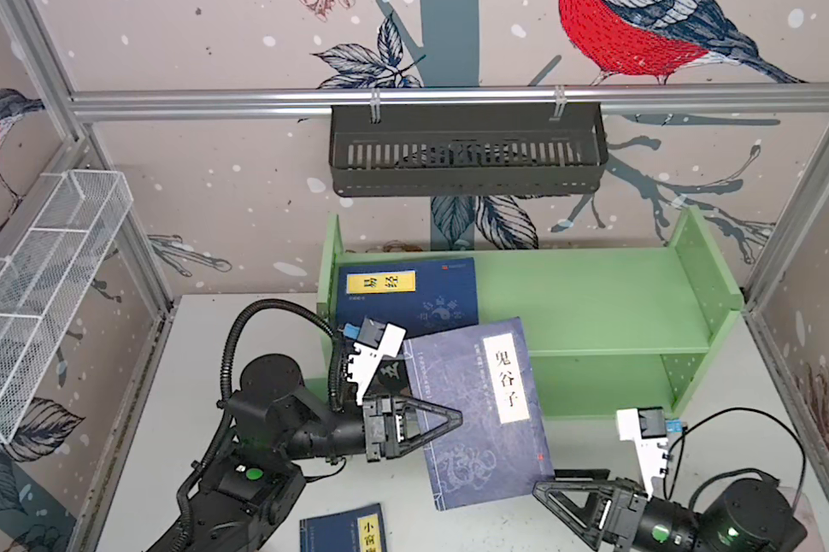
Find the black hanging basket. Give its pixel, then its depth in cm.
(556, 147), 94.9 cm
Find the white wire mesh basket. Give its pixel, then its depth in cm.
(6, 348), 74.9 cm
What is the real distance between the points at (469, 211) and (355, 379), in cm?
58.5
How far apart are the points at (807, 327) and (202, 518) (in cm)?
105.2
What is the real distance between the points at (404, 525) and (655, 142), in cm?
73.8
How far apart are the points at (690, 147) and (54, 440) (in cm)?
110.7
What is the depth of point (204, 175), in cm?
106.4
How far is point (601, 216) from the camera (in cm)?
114.4
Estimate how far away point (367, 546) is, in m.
0.889
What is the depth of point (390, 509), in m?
0.932
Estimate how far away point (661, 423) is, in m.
0.616
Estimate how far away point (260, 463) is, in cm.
60.3
